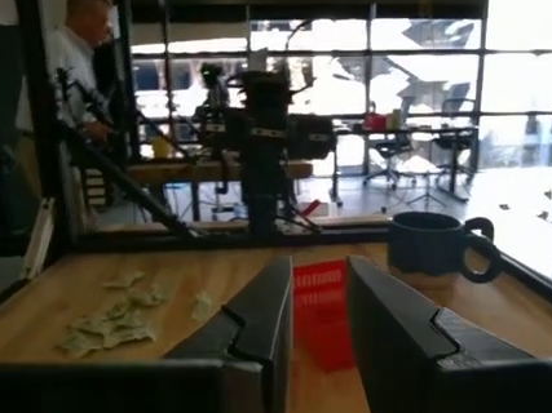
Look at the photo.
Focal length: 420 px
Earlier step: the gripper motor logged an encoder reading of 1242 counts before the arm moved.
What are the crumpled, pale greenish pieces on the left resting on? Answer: The wooden tabletop
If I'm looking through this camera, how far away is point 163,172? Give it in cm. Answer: ~172 cm
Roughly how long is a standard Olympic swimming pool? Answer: 50 metres
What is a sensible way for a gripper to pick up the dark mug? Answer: Grip it gently by the handle or rim and keep it upright.
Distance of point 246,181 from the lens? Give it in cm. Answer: ~74 cm
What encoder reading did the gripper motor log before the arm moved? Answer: 1242 counts
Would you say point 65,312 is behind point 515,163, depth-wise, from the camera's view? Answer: No
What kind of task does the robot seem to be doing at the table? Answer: Tabletop pick-and-place
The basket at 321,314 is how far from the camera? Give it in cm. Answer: ~51 cm
